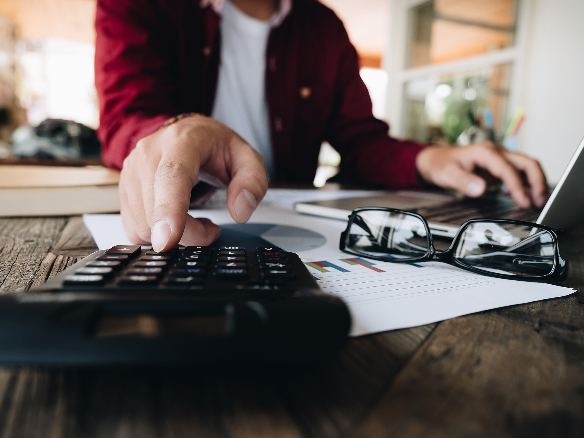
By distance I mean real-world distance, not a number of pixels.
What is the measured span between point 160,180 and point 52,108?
6382 mm

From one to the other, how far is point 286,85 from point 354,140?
0.79 feet

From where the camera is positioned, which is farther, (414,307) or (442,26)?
(442,26)

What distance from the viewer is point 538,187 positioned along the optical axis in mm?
562

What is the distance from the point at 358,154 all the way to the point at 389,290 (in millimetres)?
772

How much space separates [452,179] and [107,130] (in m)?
0.62

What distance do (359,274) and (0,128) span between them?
468cm

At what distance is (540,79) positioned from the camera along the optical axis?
1.52 metres

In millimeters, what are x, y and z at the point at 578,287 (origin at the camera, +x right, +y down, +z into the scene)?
(221, 52, 281)

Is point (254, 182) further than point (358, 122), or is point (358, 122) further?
point (358, 122)

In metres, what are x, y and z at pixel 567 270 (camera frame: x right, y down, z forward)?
(0.22, 0.04, 0.29)

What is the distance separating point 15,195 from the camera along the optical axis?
1.50 ft

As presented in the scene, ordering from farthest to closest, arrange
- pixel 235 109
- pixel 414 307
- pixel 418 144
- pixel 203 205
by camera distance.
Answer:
pixel 235 109
pixel 418 144
pixel 203 205
pixel 414 307

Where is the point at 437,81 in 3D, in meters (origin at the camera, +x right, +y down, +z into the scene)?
(0.89, -0.84, 2.24)

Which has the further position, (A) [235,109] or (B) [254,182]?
(A) [235,109]

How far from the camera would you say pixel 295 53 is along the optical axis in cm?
100

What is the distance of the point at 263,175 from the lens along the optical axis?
345 mm

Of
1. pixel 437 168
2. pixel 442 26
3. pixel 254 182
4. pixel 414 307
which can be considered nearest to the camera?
pixel 414 307

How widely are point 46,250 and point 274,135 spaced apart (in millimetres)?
746

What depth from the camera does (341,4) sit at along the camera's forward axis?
144 inches

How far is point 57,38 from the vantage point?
5121 mm

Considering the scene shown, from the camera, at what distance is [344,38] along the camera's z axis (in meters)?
1.06

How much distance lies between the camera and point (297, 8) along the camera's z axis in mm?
1038
